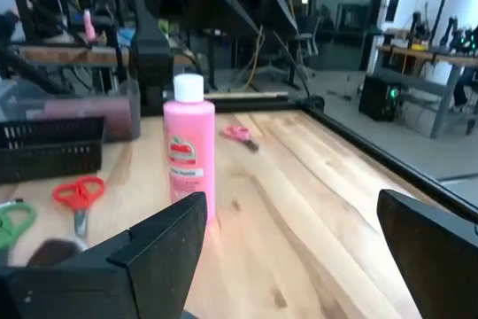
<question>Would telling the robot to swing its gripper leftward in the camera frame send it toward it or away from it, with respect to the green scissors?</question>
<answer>Toward it.</answer>
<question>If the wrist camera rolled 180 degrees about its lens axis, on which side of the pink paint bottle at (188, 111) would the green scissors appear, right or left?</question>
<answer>Right.</answer>
